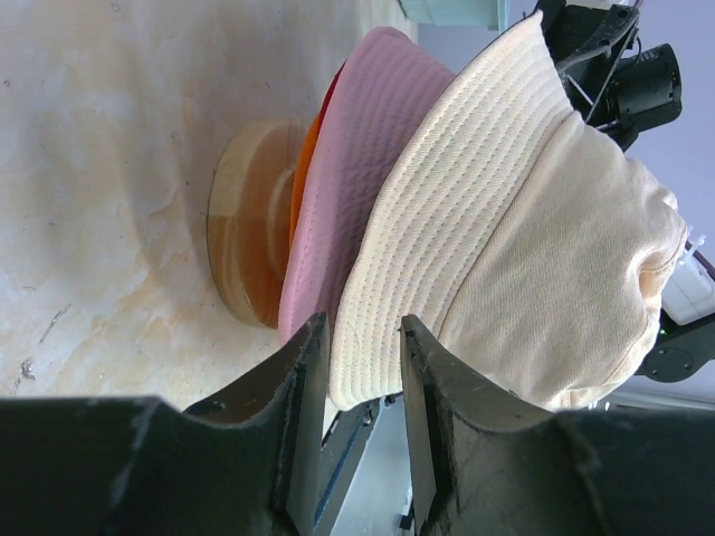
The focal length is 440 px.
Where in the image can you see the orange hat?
(304, 168)

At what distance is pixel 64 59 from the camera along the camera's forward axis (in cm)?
16.8

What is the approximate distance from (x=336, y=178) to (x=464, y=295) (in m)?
0.081

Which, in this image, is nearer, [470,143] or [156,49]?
[470,143]

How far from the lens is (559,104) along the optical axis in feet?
0.698

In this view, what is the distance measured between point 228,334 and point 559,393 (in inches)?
7.99

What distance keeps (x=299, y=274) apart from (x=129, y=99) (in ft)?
0.369

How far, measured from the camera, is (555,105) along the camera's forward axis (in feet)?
0.694

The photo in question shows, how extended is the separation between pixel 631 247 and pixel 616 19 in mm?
233

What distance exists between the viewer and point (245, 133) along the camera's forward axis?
10.75 inches

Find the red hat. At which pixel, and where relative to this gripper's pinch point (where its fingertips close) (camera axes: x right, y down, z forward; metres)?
[334,87], offset (-0.014, -0.103, 0.053)

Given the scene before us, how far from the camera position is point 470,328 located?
21.5cm

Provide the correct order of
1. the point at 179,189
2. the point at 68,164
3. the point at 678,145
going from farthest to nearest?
the point at 678,145, the point at 179,189, the point at 68,164

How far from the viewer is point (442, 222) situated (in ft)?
0.639

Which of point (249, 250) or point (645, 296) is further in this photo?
point (249, 250)

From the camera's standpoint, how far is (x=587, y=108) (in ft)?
1.122

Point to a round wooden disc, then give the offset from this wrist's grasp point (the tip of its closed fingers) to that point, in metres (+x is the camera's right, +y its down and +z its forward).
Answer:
(240, 222), offset (-0.073, -0.046, 0.107)

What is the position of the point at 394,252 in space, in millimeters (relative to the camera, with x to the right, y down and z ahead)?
(14, -7, 195)

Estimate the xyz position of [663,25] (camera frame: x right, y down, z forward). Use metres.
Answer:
(0.466, -0.379, 0.671)

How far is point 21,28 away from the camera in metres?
0.153
